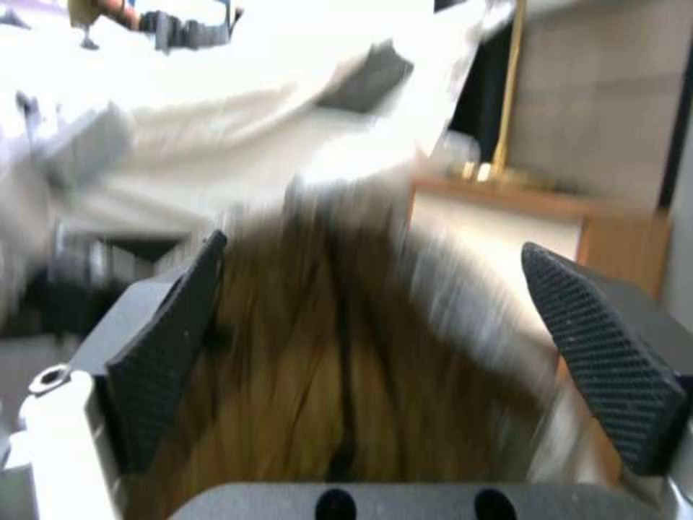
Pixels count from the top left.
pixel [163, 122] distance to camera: 54.5 cm.
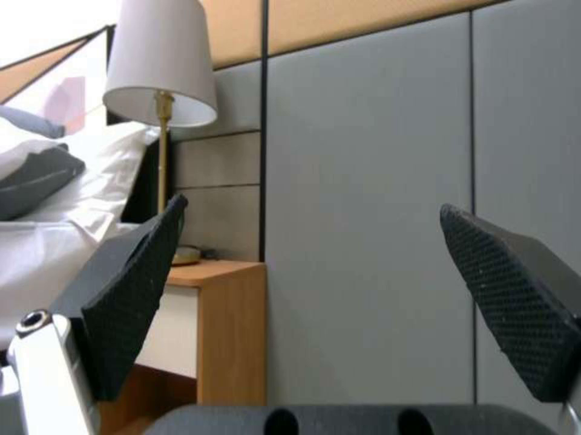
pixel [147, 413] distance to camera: 92.7 cm.
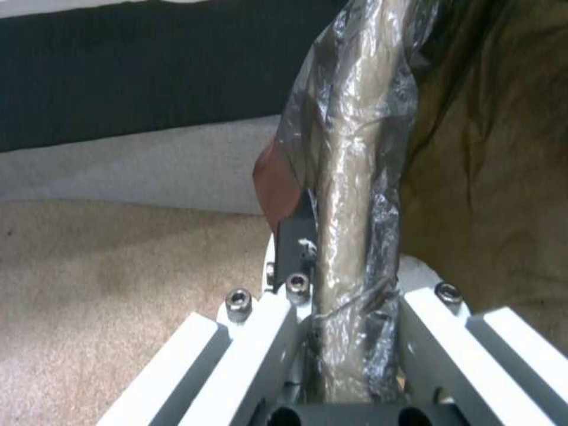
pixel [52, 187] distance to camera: 51.1 cm.
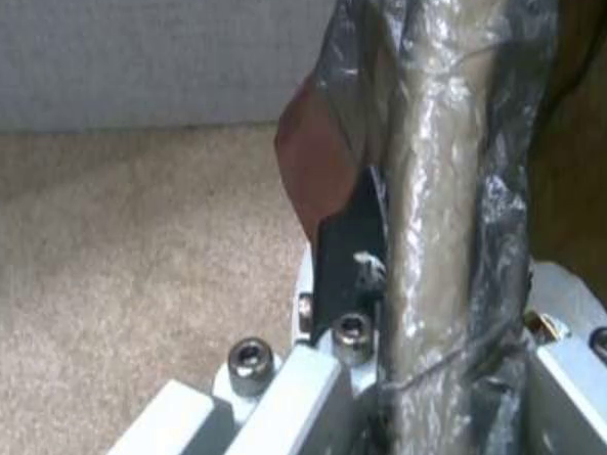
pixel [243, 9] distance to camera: 39.6 cm.
